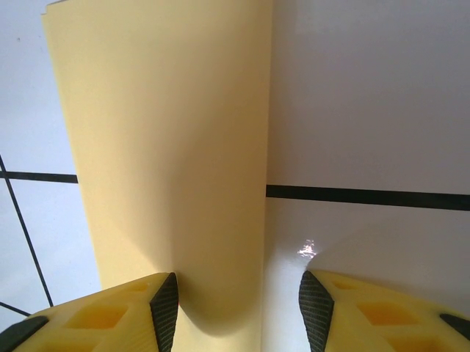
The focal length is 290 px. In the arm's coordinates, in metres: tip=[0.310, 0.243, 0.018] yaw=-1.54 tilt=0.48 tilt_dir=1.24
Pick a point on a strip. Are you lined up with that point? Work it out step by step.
Strip: pixel (415, 199)
Spot straight below the gripper: (249, 275)
Gap right in the image: about 0.044 m
Gap up in the image: about 0.034 m
Image right, in the arm's axes = (cos(yaw), sin(yaw)) = (cos(-1.54), sin(-1.54)) = (0.031, -1.000)
Image up, in the arm's axes = (-sin(yaw), cos(yaw)) = (1.000, 0.031)
Move = gap right * image right + gap up * image up = 0.044 * (0.031, -1.000) + 0.034 * (1.000, 0.031) = (0.035, -0.043) m
New position = tip + move = (0.310, 0.243) + (0.035, -0.043) = (0.345, 0.200) m
Length of the move = sqrt(0.035^2 + (-0.043)^2) = 0.055 m
Lined up (within 0.02 m)? 0.055 >= 0.02, so no
